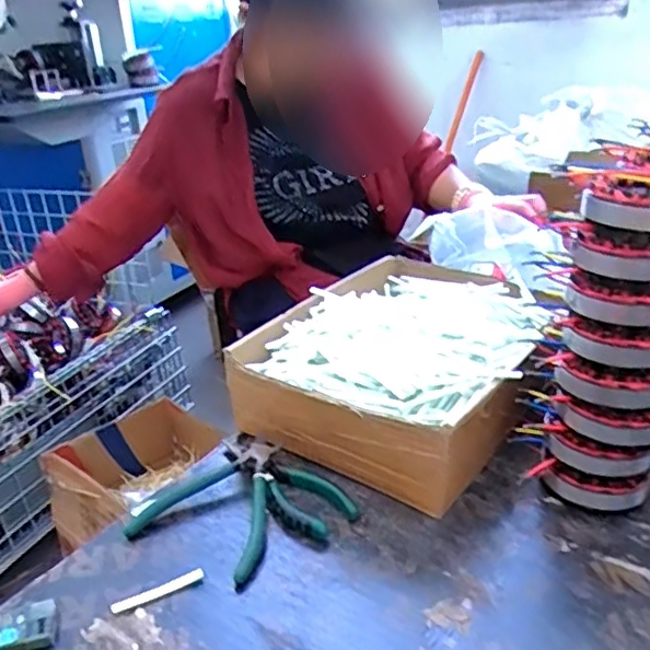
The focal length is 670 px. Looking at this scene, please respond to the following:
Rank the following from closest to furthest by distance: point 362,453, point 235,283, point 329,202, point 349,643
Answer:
point 349,643 → point 362,453 → point 329,202 → point 235,283

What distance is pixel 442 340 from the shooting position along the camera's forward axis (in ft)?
2.087

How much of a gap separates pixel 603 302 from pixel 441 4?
1518mm

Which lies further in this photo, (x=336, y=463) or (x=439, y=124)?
(x=439, y=124)

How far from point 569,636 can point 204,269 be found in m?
0.910

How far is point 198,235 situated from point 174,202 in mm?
84

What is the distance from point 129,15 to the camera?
1.834 meters

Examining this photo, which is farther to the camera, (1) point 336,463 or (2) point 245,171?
(2) point 245,171

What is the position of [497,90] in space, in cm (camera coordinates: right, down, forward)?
(52.8, -72.0, 204.0)

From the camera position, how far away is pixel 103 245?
1153 mm

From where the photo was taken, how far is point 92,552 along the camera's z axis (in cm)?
52.7

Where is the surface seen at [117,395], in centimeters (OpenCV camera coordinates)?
(-43.5, 14.8, 139.7)

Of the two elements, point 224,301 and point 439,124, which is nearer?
point 224,301

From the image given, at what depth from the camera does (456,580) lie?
0.491 meters

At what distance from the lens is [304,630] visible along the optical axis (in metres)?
0.458

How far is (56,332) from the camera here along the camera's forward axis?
4.362 ft

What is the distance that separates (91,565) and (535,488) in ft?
1.223

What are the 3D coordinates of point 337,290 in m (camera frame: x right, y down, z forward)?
(0.014, -0.039, 0.751)

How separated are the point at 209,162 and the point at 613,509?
2.597 ft

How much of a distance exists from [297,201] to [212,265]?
220 millimetres

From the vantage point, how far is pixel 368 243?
117.5 centimetres

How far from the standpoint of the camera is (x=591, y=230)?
496mm

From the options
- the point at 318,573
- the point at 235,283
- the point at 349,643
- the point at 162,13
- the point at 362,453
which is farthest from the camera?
the point at 162,13
